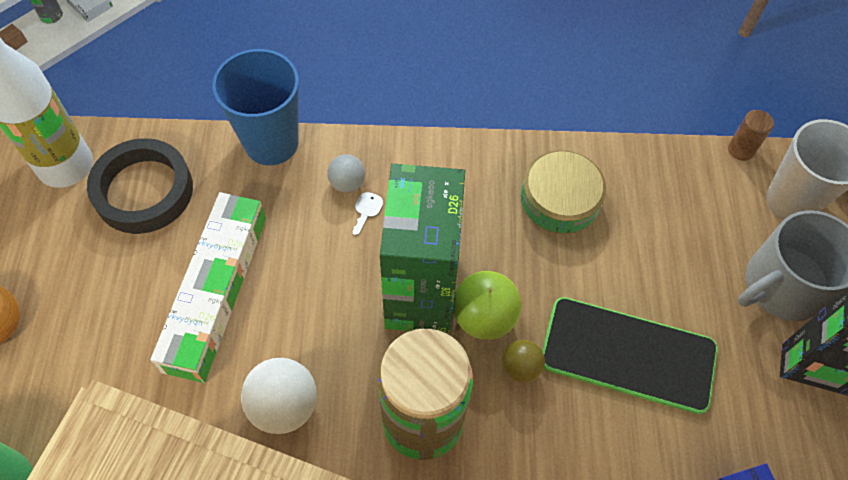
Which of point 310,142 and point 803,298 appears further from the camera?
point 310,142

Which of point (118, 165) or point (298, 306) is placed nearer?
point (298, 306)

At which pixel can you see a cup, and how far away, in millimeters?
(258,93), 859 millimeters

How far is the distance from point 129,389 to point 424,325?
0.927 feet

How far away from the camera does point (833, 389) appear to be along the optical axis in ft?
2.496

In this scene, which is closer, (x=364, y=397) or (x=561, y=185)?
(x=364, y=397)

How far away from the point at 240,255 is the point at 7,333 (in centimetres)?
22.4

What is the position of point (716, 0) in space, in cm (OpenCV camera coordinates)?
(70.4, -57.7, 194.4)

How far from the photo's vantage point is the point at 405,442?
26.80 inches

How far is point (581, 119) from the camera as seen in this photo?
1.773m

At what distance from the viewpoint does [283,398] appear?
68.9 centimetres

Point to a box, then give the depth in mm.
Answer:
(421, 246), 649 mm

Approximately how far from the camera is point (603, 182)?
831 millimetres

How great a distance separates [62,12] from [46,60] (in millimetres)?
136

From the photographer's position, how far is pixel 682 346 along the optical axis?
0.776 metres

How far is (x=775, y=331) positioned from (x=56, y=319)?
704 mm

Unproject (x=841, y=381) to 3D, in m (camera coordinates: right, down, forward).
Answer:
(0.384, 0.130, 0.742)

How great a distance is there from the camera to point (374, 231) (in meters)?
0.838

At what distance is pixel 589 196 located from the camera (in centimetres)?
82.1
